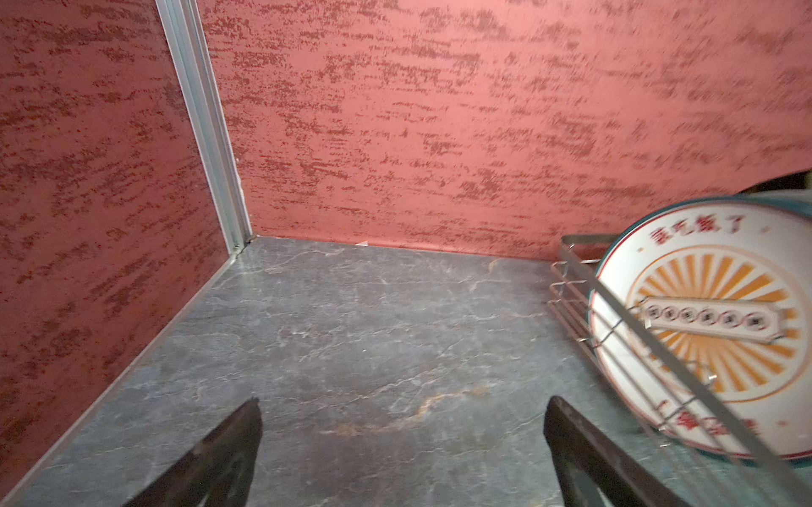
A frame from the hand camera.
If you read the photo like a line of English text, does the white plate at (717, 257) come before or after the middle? After.
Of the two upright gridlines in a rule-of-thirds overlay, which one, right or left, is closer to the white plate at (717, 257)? Right.
